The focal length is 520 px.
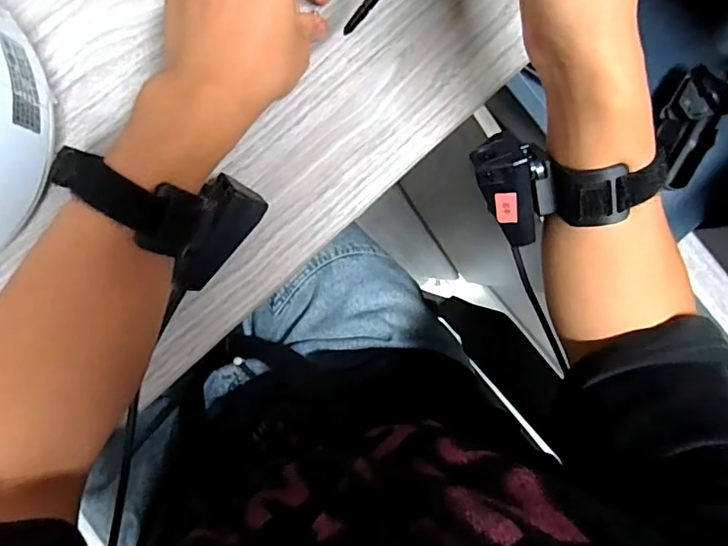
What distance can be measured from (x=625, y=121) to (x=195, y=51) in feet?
0.712

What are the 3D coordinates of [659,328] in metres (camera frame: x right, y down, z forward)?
(0.177, 0.033, 0.304)

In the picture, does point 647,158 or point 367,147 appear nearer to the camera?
point 647,158

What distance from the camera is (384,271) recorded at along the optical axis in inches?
22.57

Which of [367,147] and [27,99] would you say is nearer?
[27,99]

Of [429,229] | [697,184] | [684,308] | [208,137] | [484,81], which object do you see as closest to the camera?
[208,137]

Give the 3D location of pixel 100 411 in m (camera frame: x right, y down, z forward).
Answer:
(-0.135, 0.071, 0.269)

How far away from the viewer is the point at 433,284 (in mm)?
1135

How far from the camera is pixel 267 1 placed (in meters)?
0.261

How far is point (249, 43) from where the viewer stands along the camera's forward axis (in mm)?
259

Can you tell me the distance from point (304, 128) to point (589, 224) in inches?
7.47

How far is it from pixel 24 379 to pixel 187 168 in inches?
4.84

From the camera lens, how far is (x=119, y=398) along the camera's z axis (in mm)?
282

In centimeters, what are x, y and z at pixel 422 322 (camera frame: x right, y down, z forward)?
(6.4, 5.3, 55.9)

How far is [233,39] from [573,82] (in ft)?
0.553

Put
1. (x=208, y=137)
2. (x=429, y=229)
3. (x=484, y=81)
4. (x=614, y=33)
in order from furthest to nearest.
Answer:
(x=429, y=229) → (x=484, y=81) → (x=208, y=137) → (x=614, y=33)

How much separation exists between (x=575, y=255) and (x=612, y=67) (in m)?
0.110

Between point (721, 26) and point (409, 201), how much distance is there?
0.696 meters

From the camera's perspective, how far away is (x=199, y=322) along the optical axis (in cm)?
34.7

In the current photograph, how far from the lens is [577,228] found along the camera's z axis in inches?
11.66

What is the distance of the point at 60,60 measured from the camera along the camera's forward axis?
0.338 meters

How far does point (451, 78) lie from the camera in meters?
0.352

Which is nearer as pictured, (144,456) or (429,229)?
(144,456)
